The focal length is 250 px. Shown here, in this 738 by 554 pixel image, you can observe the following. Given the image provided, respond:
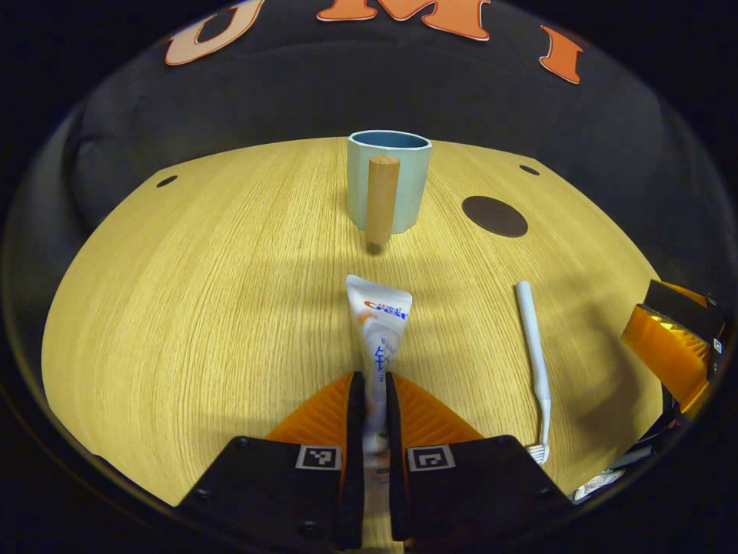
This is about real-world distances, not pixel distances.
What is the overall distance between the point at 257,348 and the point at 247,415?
57mm

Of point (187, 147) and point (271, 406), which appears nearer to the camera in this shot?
point (271, 406)

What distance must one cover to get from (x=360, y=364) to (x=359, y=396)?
0.136ft

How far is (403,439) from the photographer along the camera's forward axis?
0.075 meters

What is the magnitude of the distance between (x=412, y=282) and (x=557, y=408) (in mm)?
175

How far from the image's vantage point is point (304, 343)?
162 mm

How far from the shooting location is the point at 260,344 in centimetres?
16.0

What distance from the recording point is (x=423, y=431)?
0.263 ft

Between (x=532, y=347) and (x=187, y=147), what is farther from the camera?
(x=187, y=147)

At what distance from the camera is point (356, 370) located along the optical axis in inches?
5.80

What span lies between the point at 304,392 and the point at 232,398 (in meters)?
0.053

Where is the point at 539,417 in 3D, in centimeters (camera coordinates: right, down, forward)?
(12.4, 11.6, 11.8)

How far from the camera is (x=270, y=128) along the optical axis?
34.8 centimetres

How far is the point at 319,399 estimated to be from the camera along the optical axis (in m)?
0.105

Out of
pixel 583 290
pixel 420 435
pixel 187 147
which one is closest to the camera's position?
pixel 420 435

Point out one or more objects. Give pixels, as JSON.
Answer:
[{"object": "toothpaste", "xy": [380, 323]}]

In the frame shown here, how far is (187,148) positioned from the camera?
0.337 m

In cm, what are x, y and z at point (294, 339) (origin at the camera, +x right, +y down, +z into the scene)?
(-5.3, 5.0, 16.3)
